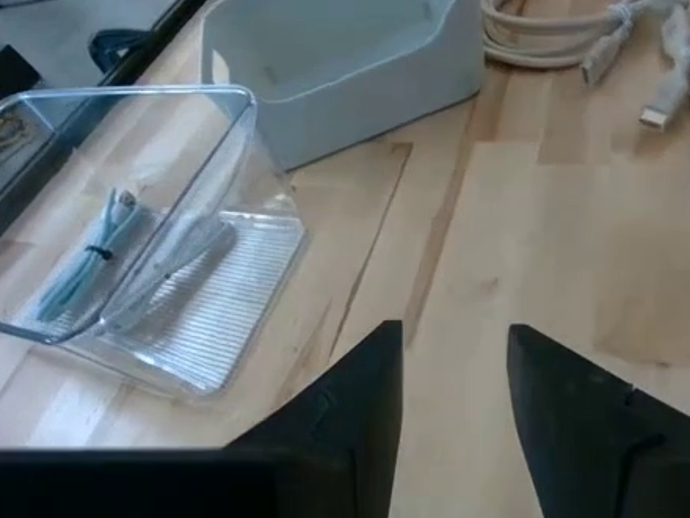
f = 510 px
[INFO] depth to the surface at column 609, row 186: 0.277 m
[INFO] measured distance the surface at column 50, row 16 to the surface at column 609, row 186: 4.421 m
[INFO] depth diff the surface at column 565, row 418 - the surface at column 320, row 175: -0.304 m
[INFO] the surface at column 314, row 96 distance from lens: 0.340 m
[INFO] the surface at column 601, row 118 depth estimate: 0.308 m
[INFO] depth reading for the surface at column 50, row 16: 3.762 m
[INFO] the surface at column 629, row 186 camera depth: 0.272 m
